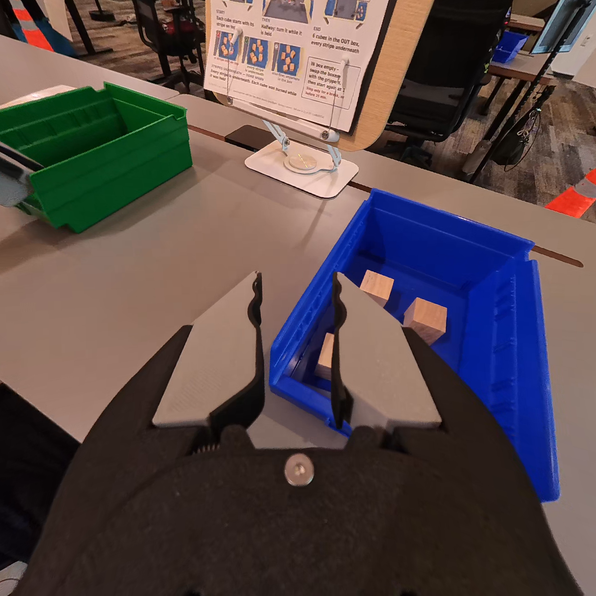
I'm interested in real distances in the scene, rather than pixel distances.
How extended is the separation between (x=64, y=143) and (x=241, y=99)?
0.356 metres

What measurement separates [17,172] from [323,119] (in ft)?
1.348

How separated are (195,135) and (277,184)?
0.282 metres

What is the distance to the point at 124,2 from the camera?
463.1 centimetres

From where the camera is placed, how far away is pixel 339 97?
36.5cm

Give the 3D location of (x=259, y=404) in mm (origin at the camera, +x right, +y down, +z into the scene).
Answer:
(-12, 33, 77)

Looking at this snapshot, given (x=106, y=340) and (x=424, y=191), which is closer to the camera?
(x=106, y=340)

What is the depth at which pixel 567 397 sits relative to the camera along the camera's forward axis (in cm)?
30.5

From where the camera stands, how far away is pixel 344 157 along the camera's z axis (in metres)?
0.611

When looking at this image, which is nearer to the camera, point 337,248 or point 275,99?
point 337,248

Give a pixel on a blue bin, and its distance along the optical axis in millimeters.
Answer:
(503, 371), 249 millimeters

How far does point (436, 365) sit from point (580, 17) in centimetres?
190.5

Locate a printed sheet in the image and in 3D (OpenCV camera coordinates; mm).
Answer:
(296, 64), at (-2, -348, 373)

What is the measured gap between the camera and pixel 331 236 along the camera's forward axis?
1.448 feet

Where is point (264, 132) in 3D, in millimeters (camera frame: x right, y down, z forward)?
(-87, -433, 654)

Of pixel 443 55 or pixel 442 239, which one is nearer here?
pixel 442 239

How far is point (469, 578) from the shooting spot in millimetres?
38

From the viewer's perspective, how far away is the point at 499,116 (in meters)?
1.901

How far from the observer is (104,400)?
26.4 centimetres
